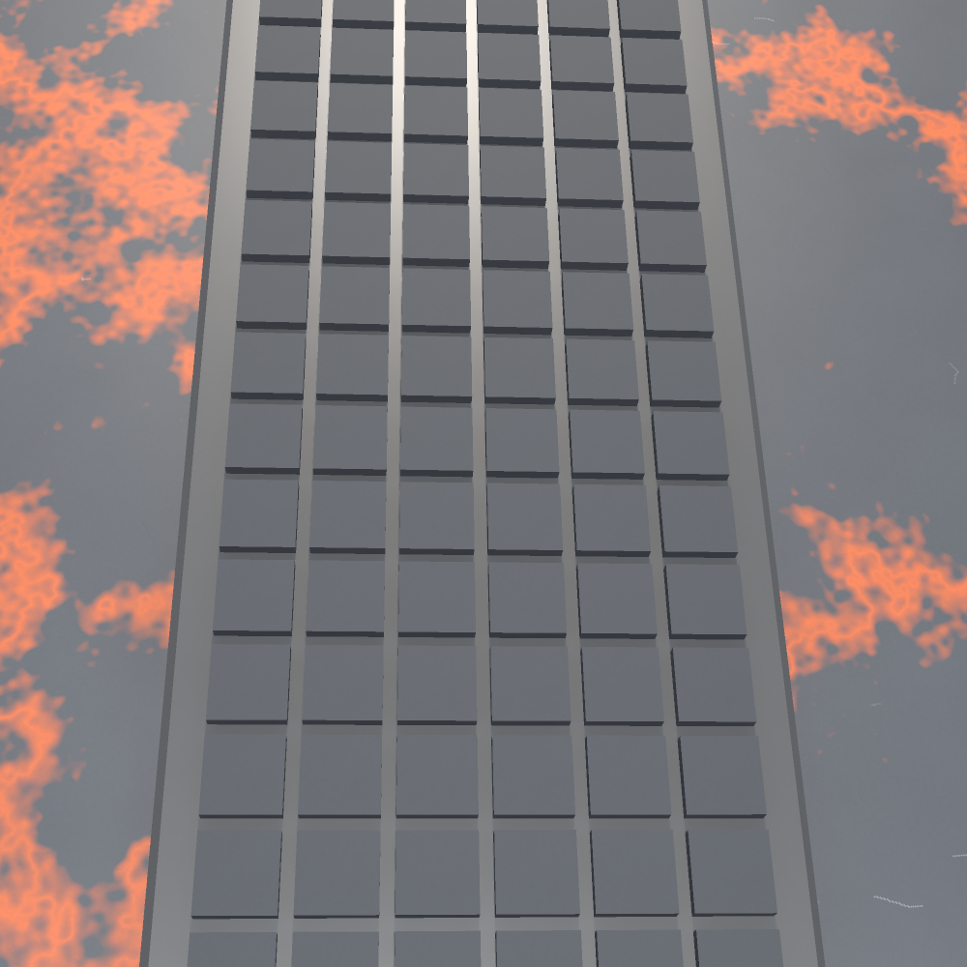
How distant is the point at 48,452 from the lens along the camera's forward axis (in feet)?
1.081

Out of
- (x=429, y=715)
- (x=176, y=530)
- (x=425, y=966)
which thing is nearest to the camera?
(x=425, y=966)

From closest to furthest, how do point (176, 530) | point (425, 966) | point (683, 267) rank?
point (425, 966) < point (176, 530) < point (683, 267)

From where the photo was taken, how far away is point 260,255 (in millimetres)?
339

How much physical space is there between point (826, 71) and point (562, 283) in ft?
0.386

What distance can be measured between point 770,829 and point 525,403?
10.7 cm

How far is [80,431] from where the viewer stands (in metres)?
0.333

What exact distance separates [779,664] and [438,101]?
166 mm

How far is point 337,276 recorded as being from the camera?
337 mm

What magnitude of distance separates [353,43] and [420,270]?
7.3cm

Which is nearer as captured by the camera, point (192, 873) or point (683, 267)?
point (192, 873)

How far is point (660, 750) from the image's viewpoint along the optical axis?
0.945 ft

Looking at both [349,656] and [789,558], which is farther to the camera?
[789,558]

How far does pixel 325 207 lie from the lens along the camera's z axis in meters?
0.346

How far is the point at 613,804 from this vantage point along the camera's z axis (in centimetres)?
28.2

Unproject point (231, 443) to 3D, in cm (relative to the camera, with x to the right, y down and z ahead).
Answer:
(-5.5, -0.9, 31.4)

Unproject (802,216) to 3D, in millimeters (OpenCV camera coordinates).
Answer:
(83, -70, 376)

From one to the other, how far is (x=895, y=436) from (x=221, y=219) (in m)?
0.171

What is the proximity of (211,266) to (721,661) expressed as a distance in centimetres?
15.0

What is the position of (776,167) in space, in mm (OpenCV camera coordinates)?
(78, -84, 383)

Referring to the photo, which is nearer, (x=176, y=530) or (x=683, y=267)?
(x=176, y=530)

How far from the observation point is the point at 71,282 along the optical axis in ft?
1.153

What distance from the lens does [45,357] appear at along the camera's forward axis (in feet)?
1.120
